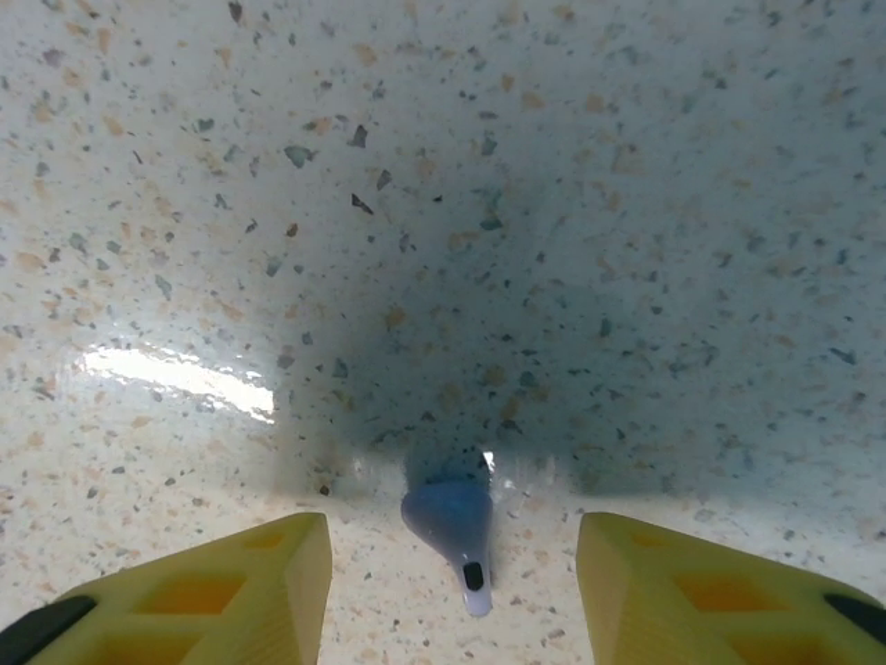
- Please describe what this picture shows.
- The picture shows a small bluish-purple object resembling an earbud lying on a glossy, speckled pale surface, with yellow gripper fingers visible at the lower edge.
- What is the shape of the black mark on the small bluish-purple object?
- A small rounded rectangle
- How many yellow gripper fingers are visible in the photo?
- Two yellow gripper fingers are visible.
